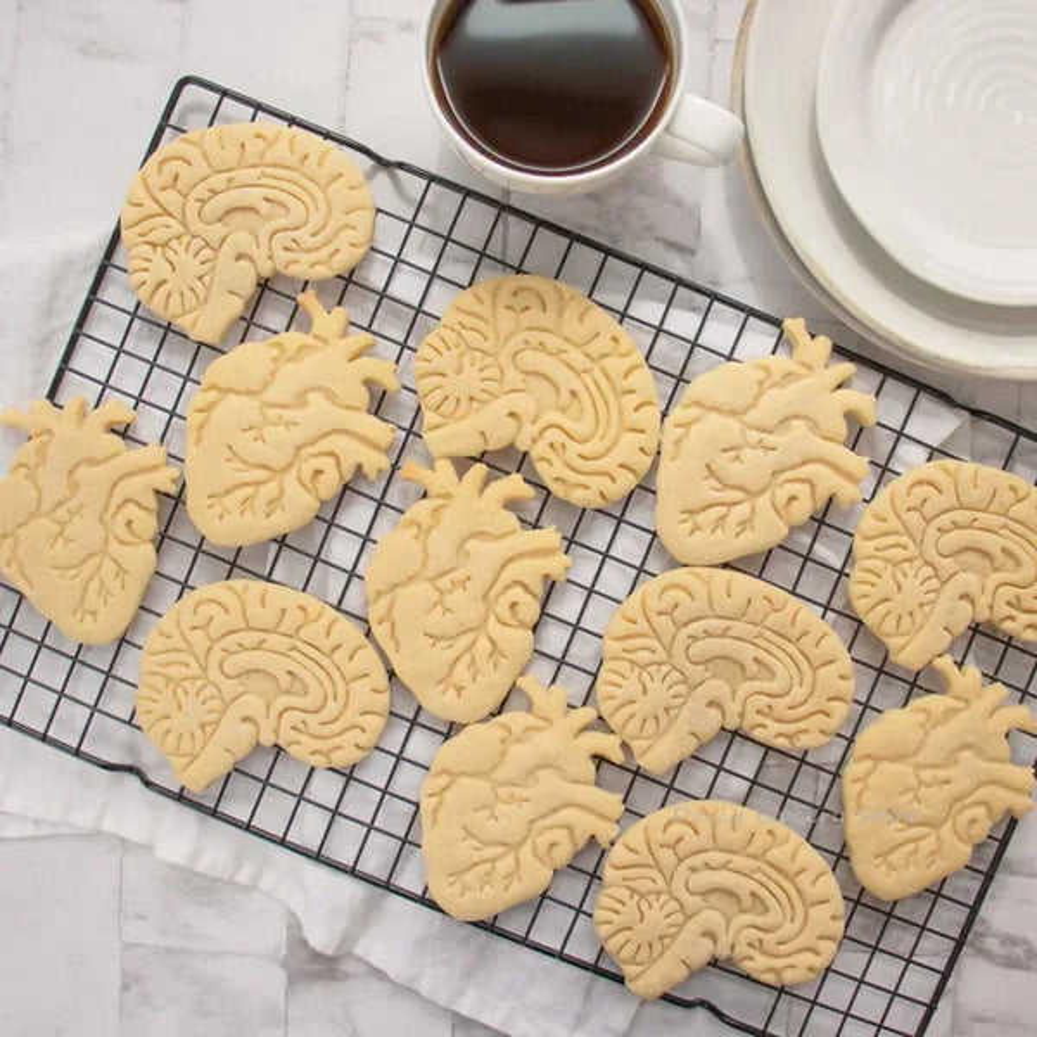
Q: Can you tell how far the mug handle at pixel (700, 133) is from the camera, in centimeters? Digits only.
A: 59.7
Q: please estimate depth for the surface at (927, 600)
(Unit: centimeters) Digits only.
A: 64.5
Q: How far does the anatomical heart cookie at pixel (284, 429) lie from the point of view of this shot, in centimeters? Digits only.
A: 64.4
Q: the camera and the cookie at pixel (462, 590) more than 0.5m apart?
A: yes
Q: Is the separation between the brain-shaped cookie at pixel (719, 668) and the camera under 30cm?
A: no
